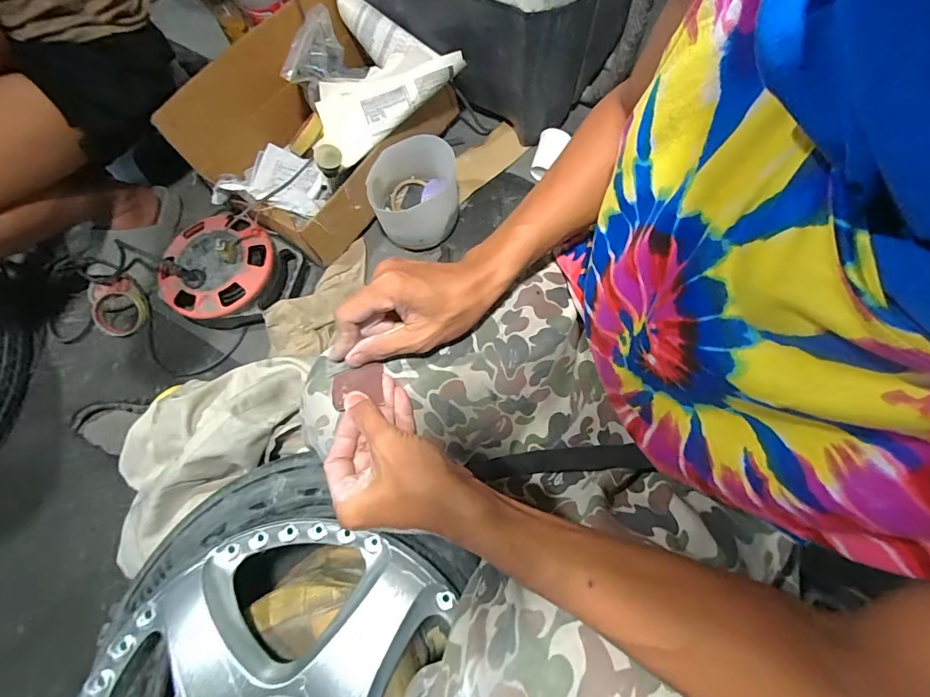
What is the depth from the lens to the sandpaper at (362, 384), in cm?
38.5
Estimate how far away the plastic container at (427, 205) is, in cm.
84.3
